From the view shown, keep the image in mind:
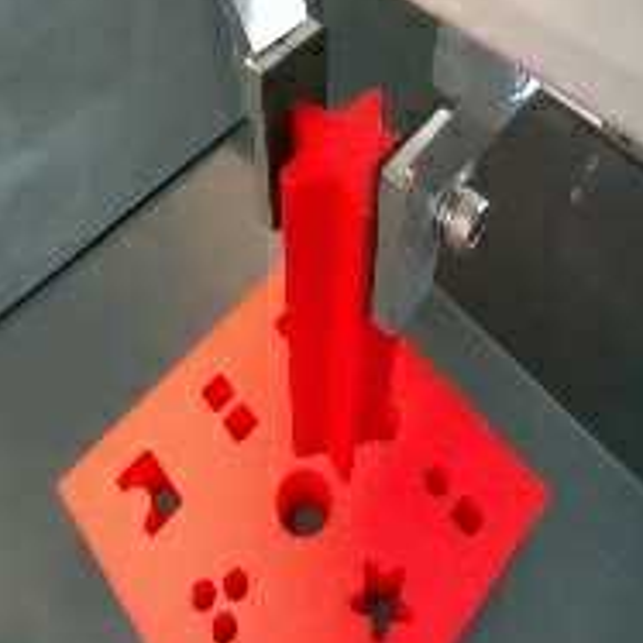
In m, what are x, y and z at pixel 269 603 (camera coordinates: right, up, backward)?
(-0.030, -0.124, -0.308)

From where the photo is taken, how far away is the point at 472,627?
1.137 feet

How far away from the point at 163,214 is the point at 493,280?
11.91 inches

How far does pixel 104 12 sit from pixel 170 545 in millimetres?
351

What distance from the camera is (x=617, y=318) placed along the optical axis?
1.126 ft

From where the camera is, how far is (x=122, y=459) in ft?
1.14

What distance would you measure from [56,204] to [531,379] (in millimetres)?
422

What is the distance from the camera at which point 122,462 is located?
34.8cm

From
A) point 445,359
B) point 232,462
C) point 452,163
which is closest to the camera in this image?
point 452,163

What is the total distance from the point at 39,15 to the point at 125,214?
14.0 centimetres

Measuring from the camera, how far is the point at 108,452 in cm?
35.1

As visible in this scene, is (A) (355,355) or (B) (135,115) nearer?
(A) (355,355)

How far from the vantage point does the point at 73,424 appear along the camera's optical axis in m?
0.41

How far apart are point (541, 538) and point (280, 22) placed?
337mm

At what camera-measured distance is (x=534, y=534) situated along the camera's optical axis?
37.5 centimetres

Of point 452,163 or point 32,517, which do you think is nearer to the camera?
point 452,163

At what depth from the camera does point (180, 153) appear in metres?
0.53

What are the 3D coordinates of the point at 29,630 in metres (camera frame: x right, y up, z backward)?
(-0.196, -0.156, -0.346)

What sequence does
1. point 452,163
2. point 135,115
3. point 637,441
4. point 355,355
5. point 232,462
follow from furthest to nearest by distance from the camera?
point 135,115
point 637,441
point 232,462
point 355,355
point 452,163

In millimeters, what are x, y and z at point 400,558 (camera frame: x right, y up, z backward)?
(48, -108, -320)

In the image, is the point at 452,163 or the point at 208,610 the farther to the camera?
the point at 208,610

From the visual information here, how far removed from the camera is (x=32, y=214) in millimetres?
465

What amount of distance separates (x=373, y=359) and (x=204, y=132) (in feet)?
1.45
